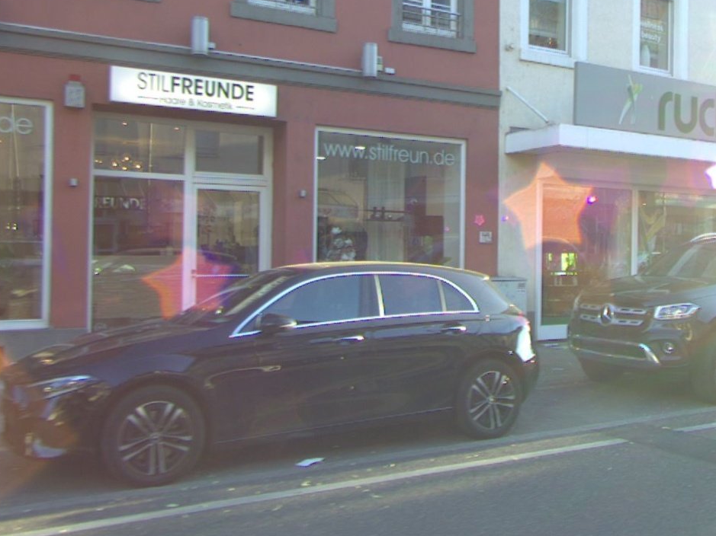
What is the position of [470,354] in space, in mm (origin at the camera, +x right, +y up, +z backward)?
(933, -682, -6183)

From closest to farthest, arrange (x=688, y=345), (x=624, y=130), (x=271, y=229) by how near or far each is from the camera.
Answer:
1. (x=688, y=345)
2. (x=271, y=229)
3. (x=624, y=130)

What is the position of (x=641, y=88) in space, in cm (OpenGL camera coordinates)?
(432, 263, -1104)

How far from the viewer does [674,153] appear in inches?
473

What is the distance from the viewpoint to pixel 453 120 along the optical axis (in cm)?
1106

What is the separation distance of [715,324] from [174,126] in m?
7.65

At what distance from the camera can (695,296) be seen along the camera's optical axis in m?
7.50

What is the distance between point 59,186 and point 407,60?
4920 mm

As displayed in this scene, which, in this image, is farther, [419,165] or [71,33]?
[419,165]

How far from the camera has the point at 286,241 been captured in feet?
32.9

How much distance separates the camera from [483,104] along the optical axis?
11311 millimetres

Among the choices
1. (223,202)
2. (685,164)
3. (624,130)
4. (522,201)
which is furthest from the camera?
(223,202)

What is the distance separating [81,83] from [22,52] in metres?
0.66

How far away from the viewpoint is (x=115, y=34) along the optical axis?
8867 millimetres

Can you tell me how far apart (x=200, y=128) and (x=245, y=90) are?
1.92 meters

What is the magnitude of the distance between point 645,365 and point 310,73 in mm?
5516

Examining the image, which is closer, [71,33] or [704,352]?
[704,352]

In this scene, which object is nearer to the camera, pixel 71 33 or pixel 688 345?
pixel 688 345

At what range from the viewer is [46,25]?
28.1 feet

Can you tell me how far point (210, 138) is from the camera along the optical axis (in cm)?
1228

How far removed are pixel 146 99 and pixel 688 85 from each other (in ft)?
26.9

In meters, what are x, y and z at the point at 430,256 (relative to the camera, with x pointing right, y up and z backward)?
(1.18, 0.18, -12.00)

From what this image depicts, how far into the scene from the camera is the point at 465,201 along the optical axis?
1123cm
